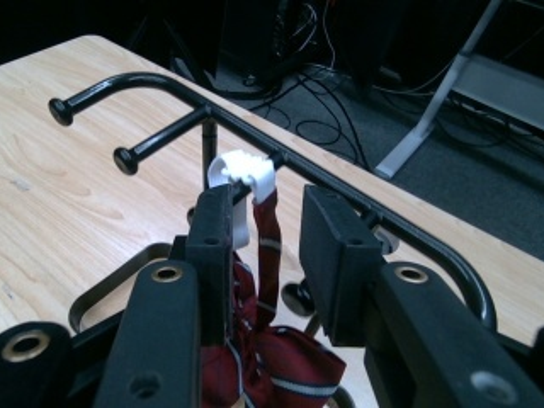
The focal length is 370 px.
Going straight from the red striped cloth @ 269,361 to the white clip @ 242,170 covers 13cm.
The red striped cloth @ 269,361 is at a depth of 21cm.
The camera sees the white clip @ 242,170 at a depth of 14cm.
